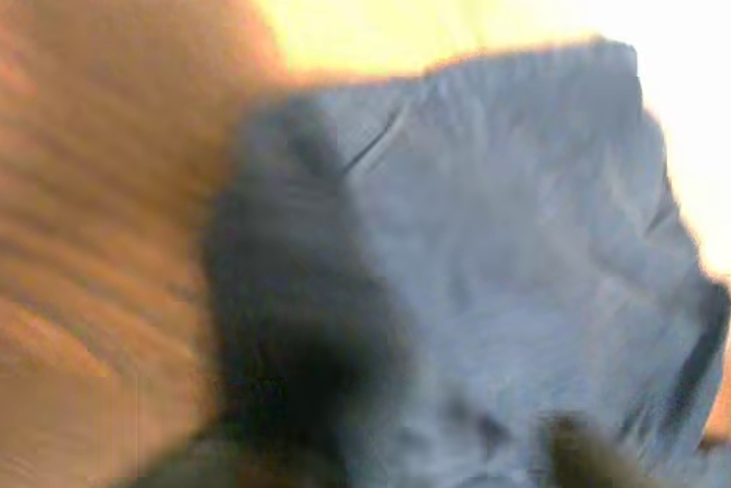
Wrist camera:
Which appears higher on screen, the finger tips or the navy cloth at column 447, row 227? the navy cloth at column 447, row 227
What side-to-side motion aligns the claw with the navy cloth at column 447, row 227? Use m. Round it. 0.03 m to the right
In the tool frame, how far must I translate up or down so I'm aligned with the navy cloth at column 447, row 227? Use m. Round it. 0.03 m down
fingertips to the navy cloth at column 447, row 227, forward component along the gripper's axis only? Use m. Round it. 0.17 m
